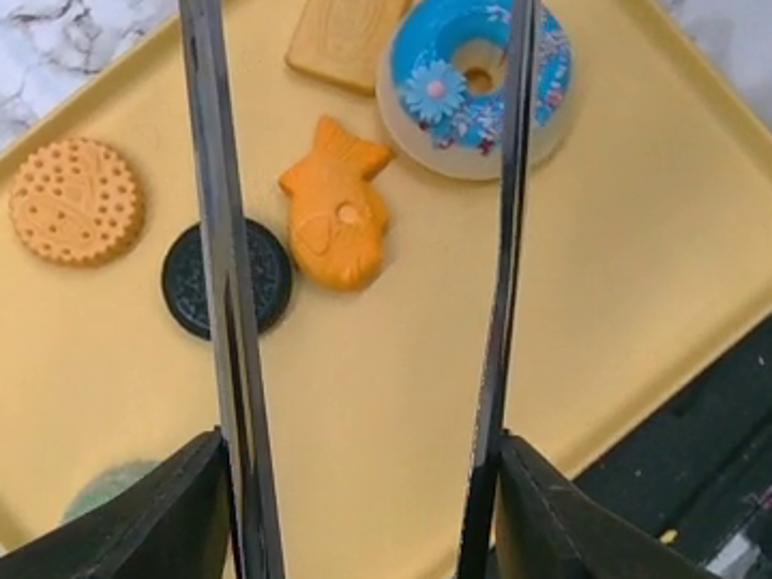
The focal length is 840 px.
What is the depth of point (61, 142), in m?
0.30
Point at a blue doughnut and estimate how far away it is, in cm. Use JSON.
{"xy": [470, 9], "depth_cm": 28.6}
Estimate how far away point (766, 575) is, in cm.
30.1
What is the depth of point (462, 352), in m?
0.31
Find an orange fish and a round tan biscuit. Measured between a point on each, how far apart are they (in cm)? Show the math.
Orange fish: at (337, 213), depth ≈ 29.7 cm
Round tan biscuit: at (76, 191), depth ≈ 30.2 cm
Offset in the image plane ≈ 9.5 cm
Depth offset = 30.2 - 29.7 = 0.5 cm
Distance = √(offset in the image plane² + depth offset²) = √(9.5² + 0.5²) = 9.5 cm
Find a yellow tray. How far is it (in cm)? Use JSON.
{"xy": [33, 374], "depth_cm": 30.9}
